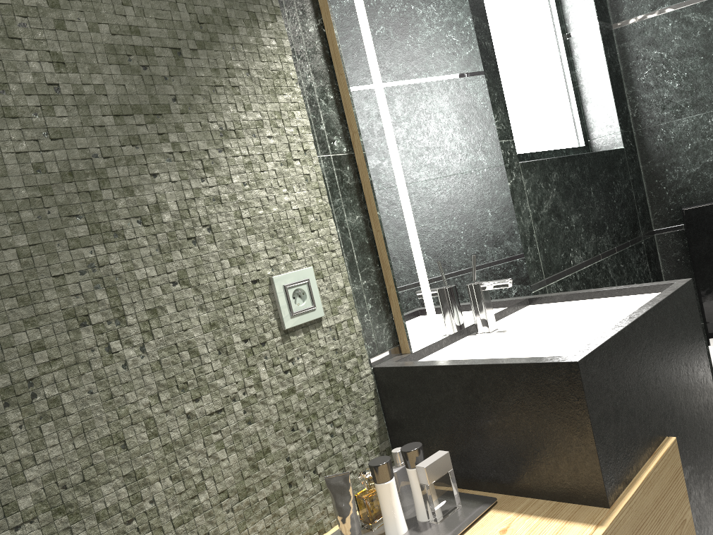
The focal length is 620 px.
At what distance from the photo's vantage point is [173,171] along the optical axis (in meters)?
1.37

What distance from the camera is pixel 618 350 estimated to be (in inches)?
53.4

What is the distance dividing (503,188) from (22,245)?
148 cm

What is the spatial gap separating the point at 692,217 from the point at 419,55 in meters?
1.79

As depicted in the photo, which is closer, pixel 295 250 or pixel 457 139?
pixel 295 250

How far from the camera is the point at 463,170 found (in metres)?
1.99

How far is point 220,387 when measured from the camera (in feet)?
4.53

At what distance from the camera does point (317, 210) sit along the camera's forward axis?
1615 mm

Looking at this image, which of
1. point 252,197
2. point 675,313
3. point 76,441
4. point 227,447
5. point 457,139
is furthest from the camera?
point 457,139

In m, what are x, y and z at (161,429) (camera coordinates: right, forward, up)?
(-0.38, 1.29, -0.32)

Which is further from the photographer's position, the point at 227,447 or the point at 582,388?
the point at 227,447

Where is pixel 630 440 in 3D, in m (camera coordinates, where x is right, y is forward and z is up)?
(0.62, 1.34, -0.40)

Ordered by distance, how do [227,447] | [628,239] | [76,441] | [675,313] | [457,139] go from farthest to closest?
[628,239]
[457,139]
[675,313]
[227,447]
[76,441]

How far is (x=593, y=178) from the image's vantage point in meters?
2.73

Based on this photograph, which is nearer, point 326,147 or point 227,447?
point 227,447

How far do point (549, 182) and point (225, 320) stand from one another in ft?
5.16

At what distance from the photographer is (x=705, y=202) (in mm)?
2849

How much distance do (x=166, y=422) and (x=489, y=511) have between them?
2.37 feet

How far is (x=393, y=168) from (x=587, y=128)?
184 cm

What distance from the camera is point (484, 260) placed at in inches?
78.9

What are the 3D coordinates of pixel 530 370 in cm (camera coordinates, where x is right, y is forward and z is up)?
(38, 131, -23)

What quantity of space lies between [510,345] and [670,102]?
2.01 metres

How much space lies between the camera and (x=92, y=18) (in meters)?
1.30
